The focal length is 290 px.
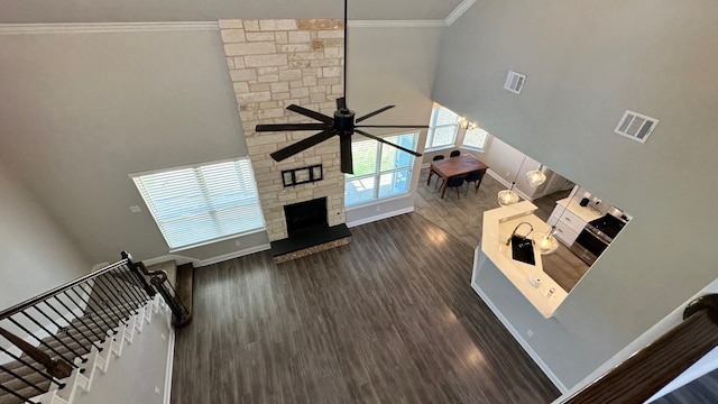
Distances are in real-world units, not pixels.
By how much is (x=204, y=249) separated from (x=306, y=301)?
8.07 ft

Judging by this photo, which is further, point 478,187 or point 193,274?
point 478,187

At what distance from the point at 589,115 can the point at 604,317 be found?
2.53 meters

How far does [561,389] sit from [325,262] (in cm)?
467

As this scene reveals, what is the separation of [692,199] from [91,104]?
7.13 meters

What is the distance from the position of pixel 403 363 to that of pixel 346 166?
384 cm

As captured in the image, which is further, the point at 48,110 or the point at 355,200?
the point at 355,200

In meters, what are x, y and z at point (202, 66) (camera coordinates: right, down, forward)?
(-2.35, -2.03, 4.28)

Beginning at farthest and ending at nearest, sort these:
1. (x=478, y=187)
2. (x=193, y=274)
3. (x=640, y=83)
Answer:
(x=478, y=187) → (x=193, y=274) → (x=640, y=83)

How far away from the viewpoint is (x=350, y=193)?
276 inches

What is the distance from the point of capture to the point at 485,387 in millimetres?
4496

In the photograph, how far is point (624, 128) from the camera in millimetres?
3109

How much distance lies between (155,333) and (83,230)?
230 centimetres

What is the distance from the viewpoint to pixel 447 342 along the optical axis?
16.5 ft

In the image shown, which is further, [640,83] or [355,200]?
[355,200]

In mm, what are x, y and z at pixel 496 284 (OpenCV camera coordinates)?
(2588, 1553, 5371)

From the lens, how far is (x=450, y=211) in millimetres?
8125

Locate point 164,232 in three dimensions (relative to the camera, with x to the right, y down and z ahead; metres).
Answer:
(-3.77, 0.60, 5.52)

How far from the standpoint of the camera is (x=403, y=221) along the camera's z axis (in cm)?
764

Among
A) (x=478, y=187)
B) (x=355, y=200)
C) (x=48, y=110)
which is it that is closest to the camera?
(x=48, y=110)

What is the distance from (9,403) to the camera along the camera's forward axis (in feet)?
7.48

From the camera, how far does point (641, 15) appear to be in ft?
9.29

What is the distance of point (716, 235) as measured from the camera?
100 inches
